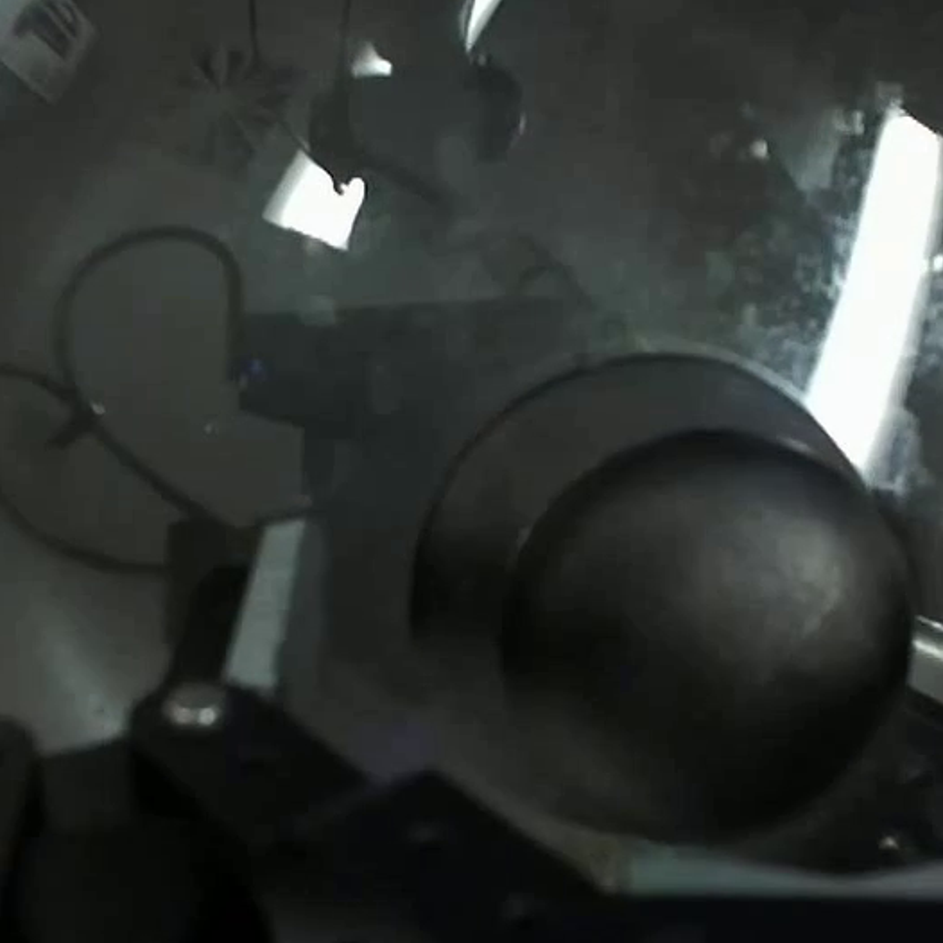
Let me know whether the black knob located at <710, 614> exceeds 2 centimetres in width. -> Yes.
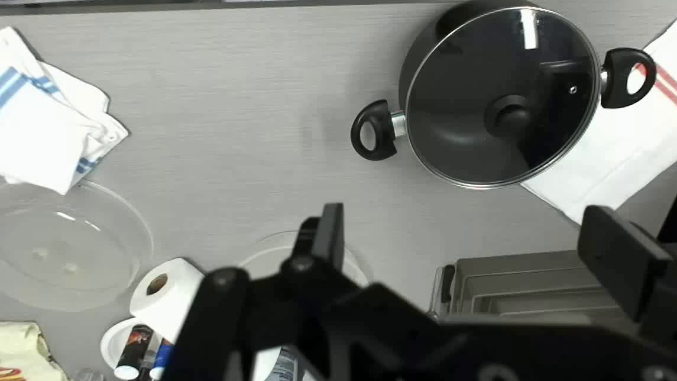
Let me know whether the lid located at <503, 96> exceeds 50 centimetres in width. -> No.
